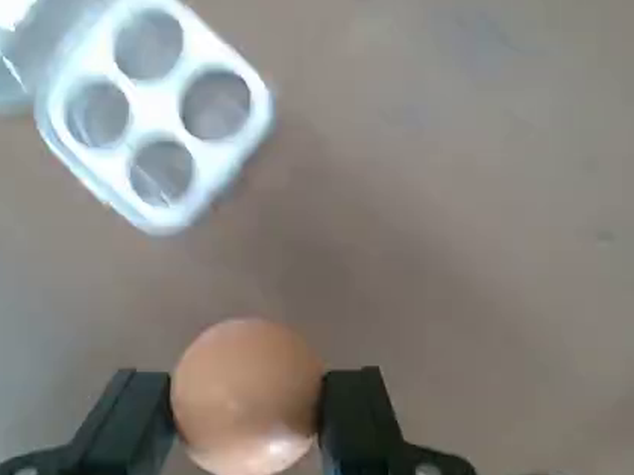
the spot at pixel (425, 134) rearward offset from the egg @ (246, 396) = 19.5 cm.
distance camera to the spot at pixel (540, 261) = 32.8 cm.
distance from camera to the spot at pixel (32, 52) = 29.2 cm.
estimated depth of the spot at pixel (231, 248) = 34.2 cm.
